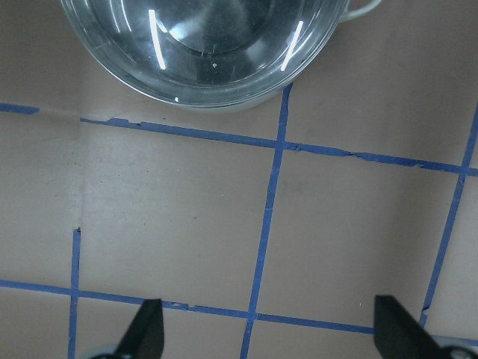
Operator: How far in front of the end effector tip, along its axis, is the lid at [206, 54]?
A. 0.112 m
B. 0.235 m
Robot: B
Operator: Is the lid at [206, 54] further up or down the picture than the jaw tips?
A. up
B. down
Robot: A
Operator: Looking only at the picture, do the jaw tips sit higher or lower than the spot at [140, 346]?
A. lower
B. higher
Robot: B
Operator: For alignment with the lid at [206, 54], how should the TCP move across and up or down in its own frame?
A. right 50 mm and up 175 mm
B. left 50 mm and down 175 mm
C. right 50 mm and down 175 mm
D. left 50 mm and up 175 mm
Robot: D
